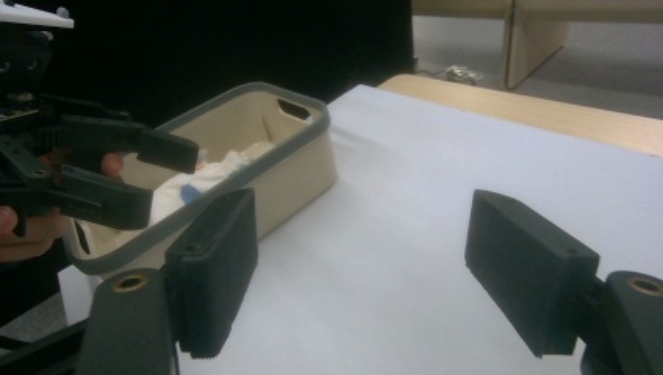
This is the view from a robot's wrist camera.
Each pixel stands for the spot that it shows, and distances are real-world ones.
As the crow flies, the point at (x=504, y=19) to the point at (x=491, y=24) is one hundred two centimetres.
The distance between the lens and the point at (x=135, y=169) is forty-two centimetres.
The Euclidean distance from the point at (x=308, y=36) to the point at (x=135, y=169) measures eighty-seven centimetres.
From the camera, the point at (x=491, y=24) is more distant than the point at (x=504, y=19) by eighty-seven centimetres.
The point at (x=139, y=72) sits eighty-nine centimetres from the camera.
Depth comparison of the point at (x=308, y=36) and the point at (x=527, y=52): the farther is the point at (x=527, y=52).
